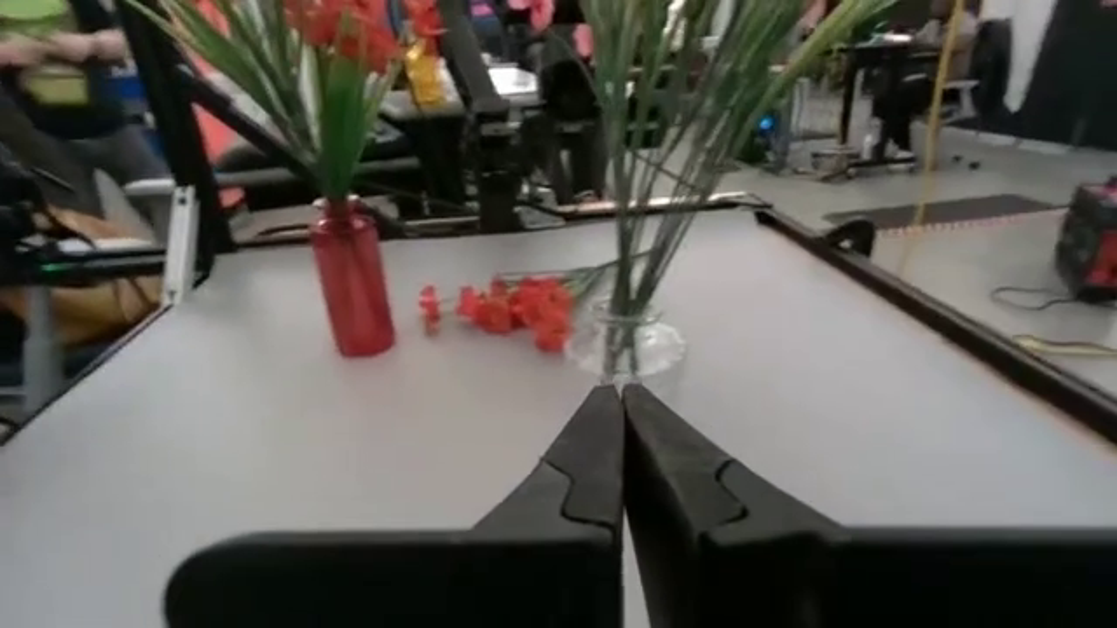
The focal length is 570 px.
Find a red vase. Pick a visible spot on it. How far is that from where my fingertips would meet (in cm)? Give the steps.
Where the fingertips would meet: pixel (617, 413), depth ≈ 10.9 cm
Red vase: pixel (342, 232), depth ≈ 46.7 cm
Forward = object depth - fingertip depth = 46.7 - 10.9 = 35.8 cm
Right of the fingertips ≈ -19.1 cm
Down from the fingertips ≈ -8.8 cm
Total distance = √(forward² + right² + down²) = √(35.8² + (-19.1)² + (-8.8)²) = 41.5 cm
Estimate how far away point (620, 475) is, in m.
0.07
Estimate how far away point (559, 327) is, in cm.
47.1
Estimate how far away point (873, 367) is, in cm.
43.8
